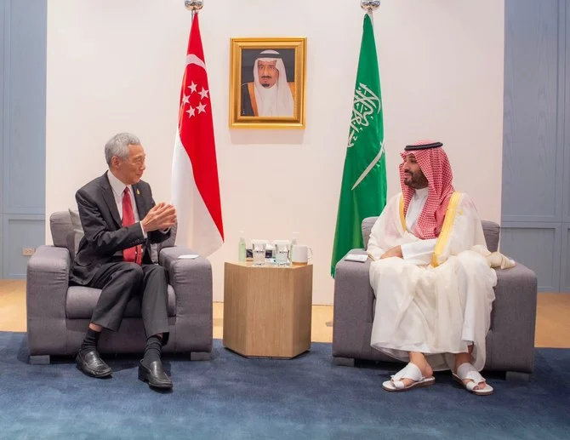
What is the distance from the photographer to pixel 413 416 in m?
2.51

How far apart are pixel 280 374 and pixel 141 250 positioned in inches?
38.7

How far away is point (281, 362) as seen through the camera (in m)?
3.31

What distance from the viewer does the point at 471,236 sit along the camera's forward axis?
3229mm

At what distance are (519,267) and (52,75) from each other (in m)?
3.59

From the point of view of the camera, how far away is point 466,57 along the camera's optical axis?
4793 millimetres

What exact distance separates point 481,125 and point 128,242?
9.52 feet

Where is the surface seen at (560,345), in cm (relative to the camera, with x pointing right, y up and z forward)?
(163, -74, 383)

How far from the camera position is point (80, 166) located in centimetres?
489

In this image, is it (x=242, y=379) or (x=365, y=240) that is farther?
(x=365, y=240)

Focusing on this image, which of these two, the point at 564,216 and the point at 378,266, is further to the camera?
the point at 564,216

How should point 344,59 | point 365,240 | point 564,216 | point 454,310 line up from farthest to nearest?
point 564,216, point 344,59, point 365,240, point 454,310

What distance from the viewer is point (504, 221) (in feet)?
19.1

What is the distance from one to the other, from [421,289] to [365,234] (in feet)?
2.61

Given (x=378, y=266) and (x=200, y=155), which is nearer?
(x=378, y=266)

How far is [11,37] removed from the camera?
19.4ft

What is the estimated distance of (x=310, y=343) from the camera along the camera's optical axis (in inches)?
141

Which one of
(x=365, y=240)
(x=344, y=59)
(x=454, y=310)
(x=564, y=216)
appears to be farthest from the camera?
(x=564, y=216)

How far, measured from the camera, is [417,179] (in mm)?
3379

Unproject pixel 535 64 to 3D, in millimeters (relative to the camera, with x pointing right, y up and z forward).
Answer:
(2234, 1388, 5777)

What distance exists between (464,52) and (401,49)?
457mm

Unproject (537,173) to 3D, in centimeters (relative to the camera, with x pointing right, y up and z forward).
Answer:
(225, 42, 579)

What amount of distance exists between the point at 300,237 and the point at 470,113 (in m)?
1.57
